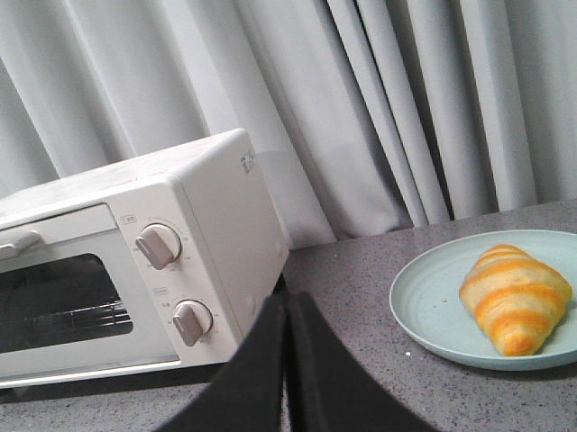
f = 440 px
- Distance between the point at (264, 127) and the point at (442, 156) please
(in inches) Just the number.
= 9.5
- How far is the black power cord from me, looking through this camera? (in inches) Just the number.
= Not visible.
- Depth to the plate, please. (in inches) Just the number.
= 16.8
